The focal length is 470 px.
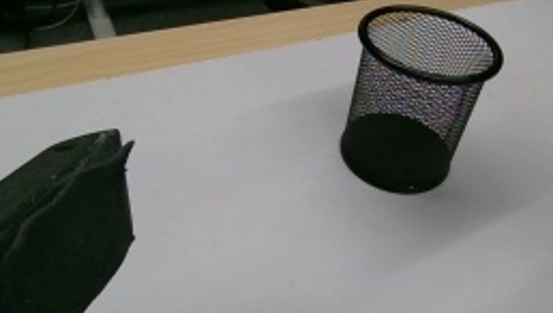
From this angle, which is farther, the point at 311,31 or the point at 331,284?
the point at 311,31

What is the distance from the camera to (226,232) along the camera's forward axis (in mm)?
286

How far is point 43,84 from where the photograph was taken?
0.408 m

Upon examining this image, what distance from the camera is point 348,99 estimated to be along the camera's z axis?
0.392 meters

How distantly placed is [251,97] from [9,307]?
326 millimetres

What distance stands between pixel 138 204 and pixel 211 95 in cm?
12.2

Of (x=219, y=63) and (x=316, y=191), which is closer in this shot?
(x=316, y=191)

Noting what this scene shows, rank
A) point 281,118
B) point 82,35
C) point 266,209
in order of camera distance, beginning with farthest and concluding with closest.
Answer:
point 82,35
point 281,118
point 266,209

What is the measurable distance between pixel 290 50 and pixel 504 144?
0.690 ft

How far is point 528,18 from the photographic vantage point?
53.9 cm

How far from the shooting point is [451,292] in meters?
0.263

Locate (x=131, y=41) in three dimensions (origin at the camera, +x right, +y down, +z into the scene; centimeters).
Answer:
(-14.1, -11.3, 47.0)

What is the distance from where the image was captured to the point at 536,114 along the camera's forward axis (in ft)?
1.296

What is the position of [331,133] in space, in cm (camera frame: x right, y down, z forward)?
(4.3, -1.8, 35.8)

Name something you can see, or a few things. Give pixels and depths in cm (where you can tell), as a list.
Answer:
- white worktop (243,245): 28.0 cm
- black mesh cup (419,101)

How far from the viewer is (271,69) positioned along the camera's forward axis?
416 mm

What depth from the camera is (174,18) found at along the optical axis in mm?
1751

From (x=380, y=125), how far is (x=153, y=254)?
15.6 centimetres
